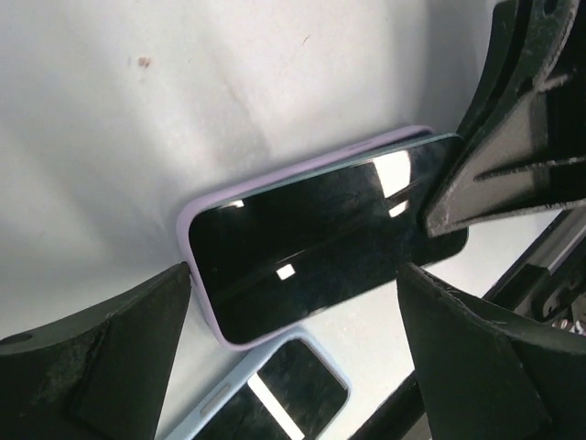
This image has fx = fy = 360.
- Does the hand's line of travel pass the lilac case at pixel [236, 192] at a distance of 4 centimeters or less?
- Yes
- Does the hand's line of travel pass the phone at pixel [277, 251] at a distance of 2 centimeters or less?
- Yes
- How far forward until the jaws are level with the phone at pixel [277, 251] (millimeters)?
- 11 millimeters
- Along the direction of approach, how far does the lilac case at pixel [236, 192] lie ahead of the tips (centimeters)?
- 2.7 centimeters
